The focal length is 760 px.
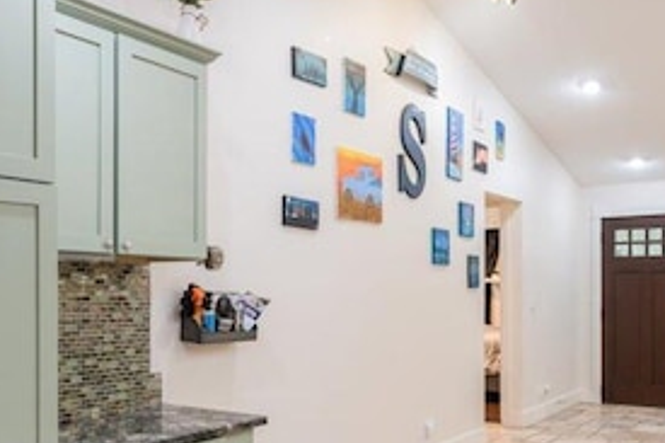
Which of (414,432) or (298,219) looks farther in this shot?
(414,432)

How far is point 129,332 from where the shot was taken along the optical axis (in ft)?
9.67

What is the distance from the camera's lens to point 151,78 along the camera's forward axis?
2.81 metres

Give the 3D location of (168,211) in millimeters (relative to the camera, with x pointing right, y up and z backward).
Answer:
(-617, 28, -2828)

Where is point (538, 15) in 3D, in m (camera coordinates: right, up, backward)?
(1.35, 1.33, -5.21)

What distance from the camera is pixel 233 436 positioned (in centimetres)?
273

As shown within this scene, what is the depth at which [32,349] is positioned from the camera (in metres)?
1.88

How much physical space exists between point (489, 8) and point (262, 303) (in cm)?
280

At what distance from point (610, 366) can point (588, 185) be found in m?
2.02

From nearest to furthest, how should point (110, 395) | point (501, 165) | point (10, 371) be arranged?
point (10, 371), point (110, 395), point (501, 165)

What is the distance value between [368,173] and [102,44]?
2146mm

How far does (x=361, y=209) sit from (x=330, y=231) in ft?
1.10

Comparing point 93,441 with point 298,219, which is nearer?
point 93,441

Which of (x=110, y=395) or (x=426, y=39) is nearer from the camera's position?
(x=110, y=395)

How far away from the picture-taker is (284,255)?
3813 mm

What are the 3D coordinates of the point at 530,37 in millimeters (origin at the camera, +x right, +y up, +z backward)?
(1383, 1264, -5527)

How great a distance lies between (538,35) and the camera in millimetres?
5481

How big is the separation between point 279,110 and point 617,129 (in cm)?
423

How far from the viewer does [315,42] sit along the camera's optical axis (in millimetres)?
4167

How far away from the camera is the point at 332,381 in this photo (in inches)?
162

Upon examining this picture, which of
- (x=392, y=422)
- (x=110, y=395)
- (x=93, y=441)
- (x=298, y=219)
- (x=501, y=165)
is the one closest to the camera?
(x=93, y=441)

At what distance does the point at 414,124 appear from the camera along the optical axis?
500 centimetres

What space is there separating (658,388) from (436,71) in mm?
4804
